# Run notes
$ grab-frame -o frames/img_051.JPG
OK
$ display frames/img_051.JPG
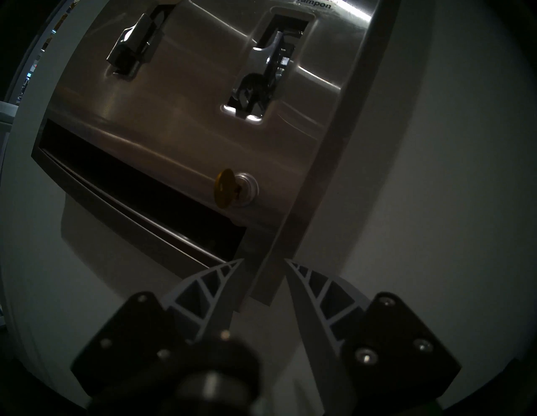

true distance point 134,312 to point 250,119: 0.135 metres.
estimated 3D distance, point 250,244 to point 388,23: 0.268 metres.
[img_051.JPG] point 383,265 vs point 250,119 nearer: Point 250,119.
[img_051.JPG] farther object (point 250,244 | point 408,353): Point 250,244.
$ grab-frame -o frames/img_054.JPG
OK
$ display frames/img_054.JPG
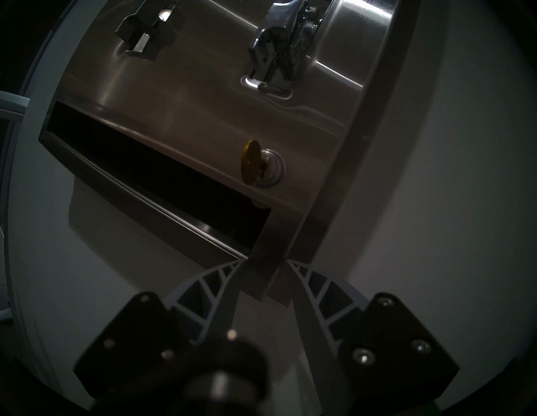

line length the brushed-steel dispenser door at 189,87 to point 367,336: 0.177 metres.
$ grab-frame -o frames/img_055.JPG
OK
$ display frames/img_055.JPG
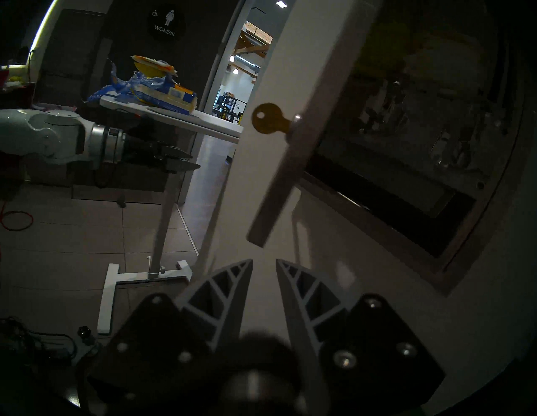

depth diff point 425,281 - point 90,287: -0.685 metres.
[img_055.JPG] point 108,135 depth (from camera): 0.358 metres.
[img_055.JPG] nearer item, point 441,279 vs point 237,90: Point 441,279.
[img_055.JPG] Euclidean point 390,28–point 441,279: 0.382 metres.
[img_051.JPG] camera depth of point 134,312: 0.065 metres.
